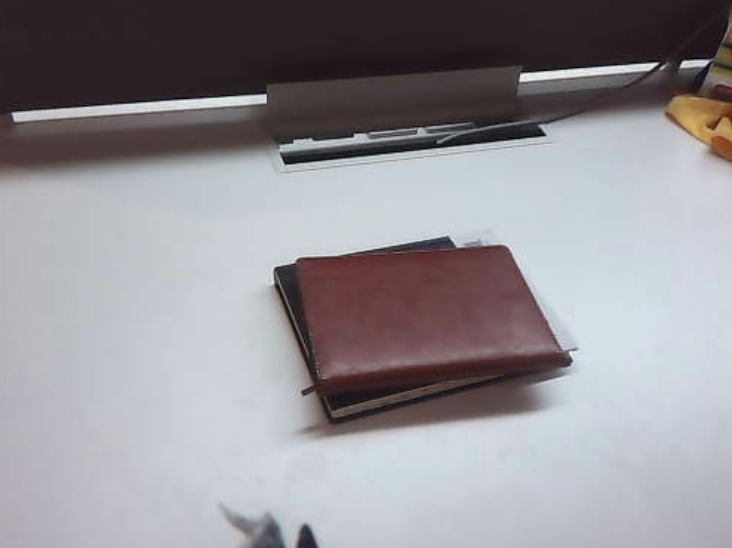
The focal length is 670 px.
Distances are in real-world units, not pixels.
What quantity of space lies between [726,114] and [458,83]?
1.323ft

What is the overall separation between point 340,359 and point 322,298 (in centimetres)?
7.0

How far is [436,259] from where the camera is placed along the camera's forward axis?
2.171 feet

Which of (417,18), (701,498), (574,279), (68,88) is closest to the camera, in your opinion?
(701,498)

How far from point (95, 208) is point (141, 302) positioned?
154 mm

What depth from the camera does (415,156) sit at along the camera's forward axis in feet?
2.855

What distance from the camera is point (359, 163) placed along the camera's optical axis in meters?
0.844

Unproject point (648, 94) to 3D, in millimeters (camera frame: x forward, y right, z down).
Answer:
(1072, 442, -282)

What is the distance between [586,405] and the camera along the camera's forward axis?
0.614 m

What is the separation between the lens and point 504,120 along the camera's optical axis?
3.163ft

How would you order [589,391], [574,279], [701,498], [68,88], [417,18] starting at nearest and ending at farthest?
[701,498], [589,391], [574,279], [68,88], [417,18]

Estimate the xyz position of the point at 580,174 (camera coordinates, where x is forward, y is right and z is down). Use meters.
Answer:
(0.887, 0.279, -0.130)

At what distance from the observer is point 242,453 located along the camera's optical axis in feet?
1.761

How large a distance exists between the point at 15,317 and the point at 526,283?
18.82 inches

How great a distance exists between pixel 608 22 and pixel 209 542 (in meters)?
0.893

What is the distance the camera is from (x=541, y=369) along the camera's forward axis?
1.958ft

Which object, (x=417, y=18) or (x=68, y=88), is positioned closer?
(x=68, y=88)

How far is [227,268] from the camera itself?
0.684m

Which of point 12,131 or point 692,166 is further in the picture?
point 692,166

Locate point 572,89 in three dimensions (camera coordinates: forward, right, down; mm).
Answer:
(1052, 319, -285)

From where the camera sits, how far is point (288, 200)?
2.545 feet

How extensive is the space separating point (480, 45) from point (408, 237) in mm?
360

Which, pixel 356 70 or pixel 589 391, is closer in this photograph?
pixel 589 391
